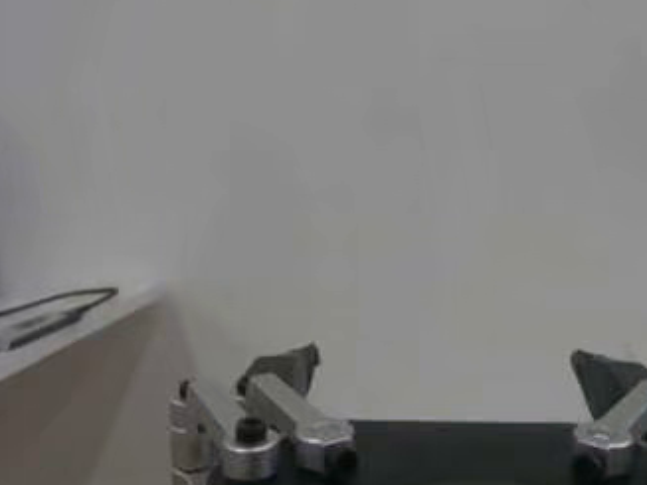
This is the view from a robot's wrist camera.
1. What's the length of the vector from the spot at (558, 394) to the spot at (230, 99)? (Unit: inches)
18.6
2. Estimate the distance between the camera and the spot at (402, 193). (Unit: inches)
26.9
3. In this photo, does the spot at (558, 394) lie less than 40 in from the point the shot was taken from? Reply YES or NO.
YES
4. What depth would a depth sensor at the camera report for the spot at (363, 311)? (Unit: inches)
28.1
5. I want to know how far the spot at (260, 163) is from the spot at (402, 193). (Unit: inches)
6.2
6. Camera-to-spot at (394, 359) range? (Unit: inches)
28.1
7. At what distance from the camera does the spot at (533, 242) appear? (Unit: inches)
25.9
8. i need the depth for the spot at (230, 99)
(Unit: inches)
28.0
